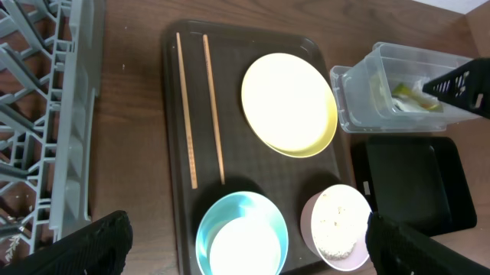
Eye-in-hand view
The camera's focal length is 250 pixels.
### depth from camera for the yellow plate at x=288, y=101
around 43.6 centimeters

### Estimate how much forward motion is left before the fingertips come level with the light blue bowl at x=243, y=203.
around 17.8 centimeters

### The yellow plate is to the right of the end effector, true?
yes

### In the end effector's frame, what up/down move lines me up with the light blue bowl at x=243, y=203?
down: 14.2 centimeters

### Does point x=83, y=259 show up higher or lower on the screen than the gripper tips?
lower

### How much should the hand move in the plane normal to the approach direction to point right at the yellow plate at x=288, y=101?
right: 7.4 centimeters, down: 6.2 centimeters

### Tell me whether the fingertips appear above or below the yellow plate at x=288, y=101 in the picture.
below

